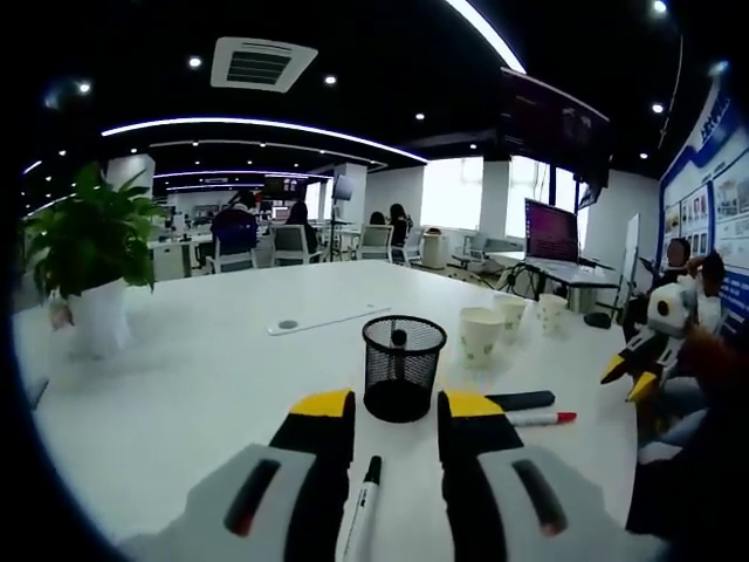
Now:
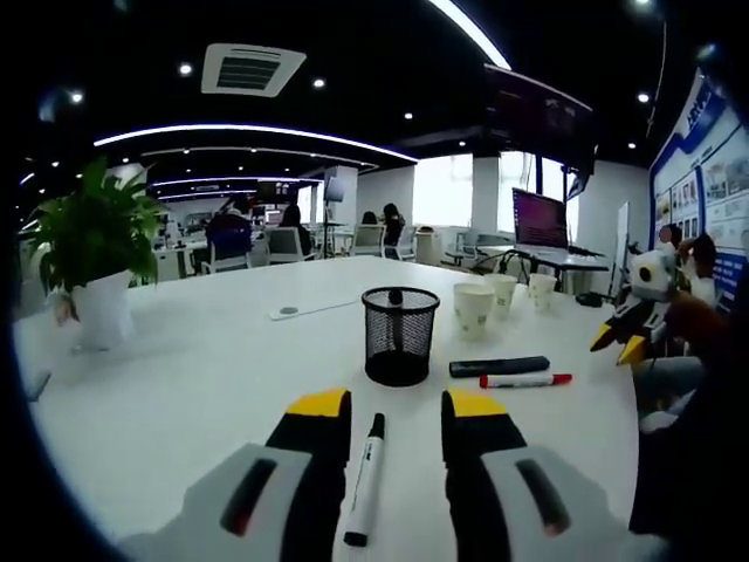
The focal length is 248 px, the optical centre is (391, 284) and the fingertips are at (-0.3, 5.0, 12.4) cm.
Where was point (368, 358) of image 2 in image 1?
[367, 389]
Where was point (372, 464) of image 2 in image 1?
[367, 509]
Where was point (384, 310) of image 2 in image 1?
[386, 350]
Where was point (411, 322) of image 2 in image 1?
[413, 363]
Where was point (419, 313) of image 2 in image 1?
[423, 354]
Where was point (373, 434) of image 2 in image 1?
[369, 480]
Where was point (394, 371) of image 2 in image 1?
[394, 405]
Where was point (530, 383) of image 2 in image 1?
[534, 422]
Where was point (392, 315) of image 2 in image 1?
[394, 356]
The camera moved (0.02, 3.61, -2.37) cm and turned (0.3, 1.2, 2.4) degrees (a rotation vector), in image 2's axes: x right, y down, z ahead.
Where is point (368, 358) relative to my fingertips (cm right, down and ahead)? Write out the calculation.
In image 1: (367, 389)
Lens distortion: too large to triangulate
Depth ≈ 28.5 cm
Right of the camera ≈ -2.8 cm
Down from the camera ≈ 8.8 cm
Offset = (right, down, depth) − fingertips = (-2.8, 8.8, 28.5) − (-0.3, 5.0, 12.4) = (-2.5, 3.8, 16.1) cm
If I closed now, would that point be between the fingertips? no
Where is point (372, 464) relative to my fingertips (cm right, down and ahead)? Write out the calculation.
In image 1: (367, 509)
Lens distortion: too large to triangulate
Depth ≈ 15.1 cm
Right of the camera ≈ -1.4 cm
Down from the camera ≈ 13.6 cm
Offset = (right, down, depth) − fingertips = (-1.4, 13.6, 15.1) − (-0.3, 5.0, 12.4) = (-1.1, 8.6, 2.7) cm
If I closed now, would that point be between the fingertips? no
